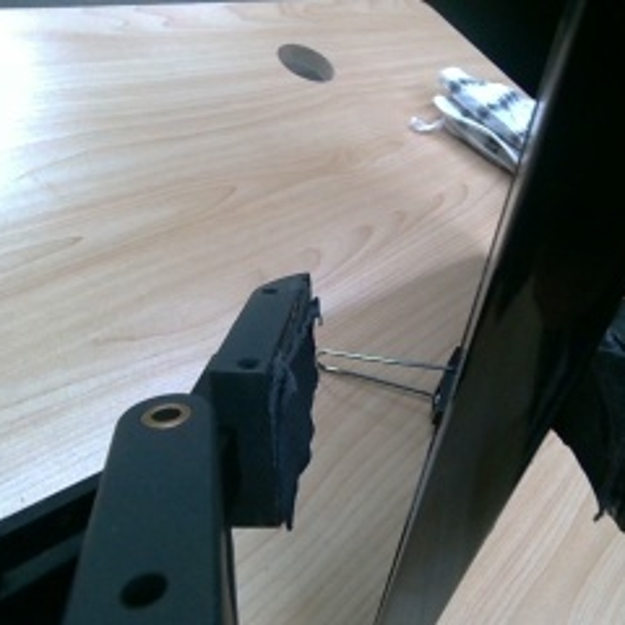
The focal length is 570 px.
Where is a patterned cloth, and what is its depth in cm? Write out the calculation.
Location: (485, 110)
Edge pixels: (464, 142), (489, 85)
Span in pixels = sqrt((489 - 464)**2 + (142 - 85)**2) = 62 px
True span ~ 5.6 cm
Depth = focal length * true span / span in pixels = 570 * 5.6 / 62 = 51.5 cm
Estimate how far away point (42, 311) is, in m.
0.25
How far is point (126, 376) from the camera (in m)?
0.25
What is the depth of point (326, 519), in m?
0.25
